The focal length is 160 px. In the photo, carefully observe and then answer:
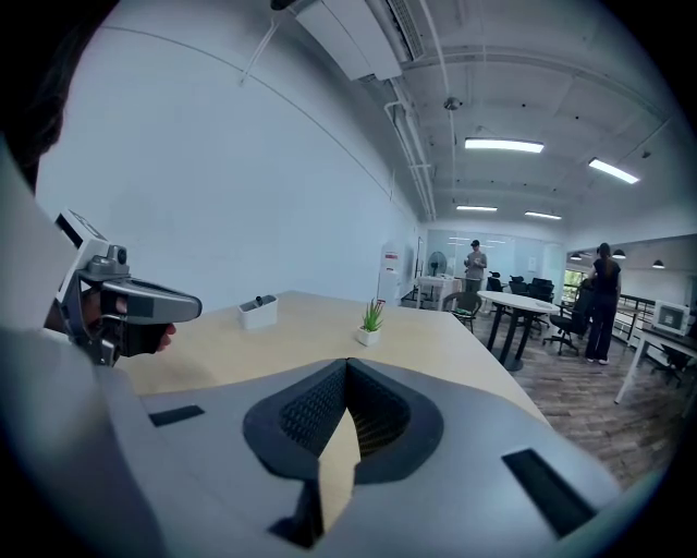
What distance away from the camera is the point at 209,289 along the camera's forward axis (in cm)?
68.8

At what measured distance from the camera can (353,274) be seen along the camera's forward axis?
6.307 feet

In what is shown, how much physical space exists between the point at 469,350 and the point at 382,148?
313.9 cm

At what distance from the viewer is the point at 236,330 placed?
1.483 ft

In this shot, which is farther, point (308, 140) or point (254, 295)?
point (308, 140)

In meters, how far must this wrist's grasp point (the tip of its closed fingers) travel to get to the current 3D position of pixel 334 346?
0.36

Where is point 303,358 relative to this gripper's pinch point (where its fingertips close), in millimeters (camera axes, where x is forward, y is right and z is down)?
(262, -100, 140)

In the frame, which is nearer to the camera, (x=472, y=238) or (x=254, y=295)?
(x=254, y=295)

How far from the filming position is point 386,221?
2.69m

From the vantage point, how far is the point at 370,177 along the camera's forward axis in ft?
6.77

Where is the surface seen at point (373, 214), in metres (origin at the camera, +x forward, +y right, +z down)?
(2.231, 0.361, -0.907)

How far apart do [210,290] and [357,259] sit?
1543mm

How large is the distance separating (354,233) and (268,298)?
1443 millimetres

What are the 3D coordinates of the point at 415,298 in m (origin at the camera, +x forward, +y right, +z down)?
(4.379, 1.895, 0.556)

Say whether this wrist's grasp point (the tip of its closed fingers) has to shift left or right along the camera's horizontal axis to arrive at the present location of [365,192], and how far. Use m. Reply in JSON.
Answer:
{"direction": "right", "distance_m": 0.238}

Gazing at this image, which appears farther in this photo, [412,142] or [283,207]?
[412,142]

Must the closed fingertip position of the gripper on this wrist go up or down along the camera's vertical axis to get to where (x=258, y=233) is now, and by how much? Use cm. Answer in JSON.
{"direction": "up", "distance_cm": 31.8}

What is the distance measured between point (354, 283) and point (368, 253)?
518 mm

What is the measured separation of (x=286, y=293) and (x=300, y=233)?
1.517 ft

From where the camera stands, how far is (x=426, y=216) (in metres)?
4.82

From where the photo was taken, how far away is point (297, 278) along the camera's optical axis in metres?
1.21

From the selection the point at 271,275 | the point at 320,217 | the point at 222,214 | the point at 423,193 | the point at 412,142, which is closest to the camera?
the point at 222,214

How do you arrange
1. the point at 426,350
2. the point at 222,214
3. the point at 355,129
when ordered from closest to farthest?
1. the point at 426,350
2. the point at 222,214
3. the point at 355,129

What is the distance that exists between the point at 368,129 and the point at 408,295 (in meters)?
4.06

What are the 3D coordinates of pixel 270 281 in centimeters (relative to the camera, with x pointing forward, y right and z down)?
(100.7, -49.6, 2.3)

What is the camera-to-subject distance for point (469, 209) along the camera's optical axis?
13.416ft

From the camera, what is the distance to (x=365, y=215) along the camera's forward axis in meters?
2.03
